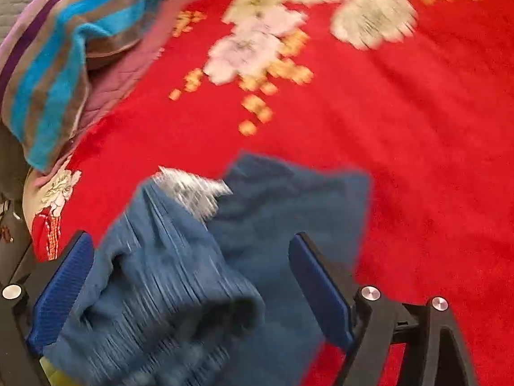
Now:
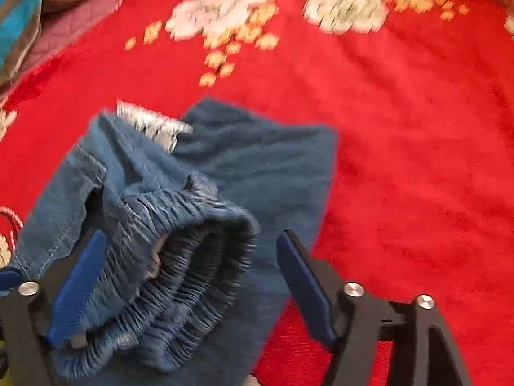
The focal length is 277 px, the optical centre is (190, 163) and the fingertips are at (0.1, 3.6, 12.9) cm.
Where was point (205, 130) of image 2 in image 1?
[244, 187]
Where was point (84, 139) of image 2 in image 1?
[129, 205]
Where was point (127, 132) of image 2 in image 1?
[158, 200]
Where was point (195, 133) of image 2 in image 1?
[233, 192]
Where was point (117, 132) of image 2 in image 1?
[151, 201]
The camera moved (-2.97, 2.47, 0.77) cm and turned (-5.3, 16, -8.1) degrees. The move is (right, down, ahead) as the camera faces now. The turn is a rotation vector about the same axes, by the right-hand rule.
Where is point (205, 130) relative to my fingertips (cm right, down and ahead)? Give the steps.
In image 1: (244, 187)
Lens distortion: small
Without the rotation = (244, 187) rotated by (5.3, -16, 8.1) degrees = (164, 163)
Disparity in x = 164 − 205 = -41 px
Pixels from centre = 164 − 190 = -26 px
Depth = (focal length × move right − pixels from centre × move ahead) / disparity = (277 × (-2.97) − (-26) × 0.77) / (-41) = (-822.69 − (-20.02)) / (-41) = -802.67 / (-41) = 19.6 cm
Right of the camera = (x − centre x) × depth / focal length = (205 − 190) × 19.6 / 277 = 1.1 cm
Down from the camera = (y − centre y) × depth / focal length = (130 − 163) × 19.6 / 277 = -2.3 cm
Offset = (right, down, depth) − fingertips = (1.1, -2.3, 19.6) − (0.1, 3.6, 12.9) = (1.0, -5.9, 6.7) cm
Would the fingertips close on that exact spot? no
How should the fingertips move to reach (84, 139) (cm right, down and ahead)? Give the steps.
In image 1: (129, 205)
Lens distortion: too large to triangulate
Estimated depth ≈ 18.9 cm
Right of the camera ≈ -7.7 cm
Down from the camera ≈ -1.7 cm
Offset = (right, down, depth) − fingertips = (-7.7, -1.7, 18.9) − (0.1, 3.6, 12.9) = (-7.8, -5.3, 6.0) cm
Would the fingertips close on that exact spot? no
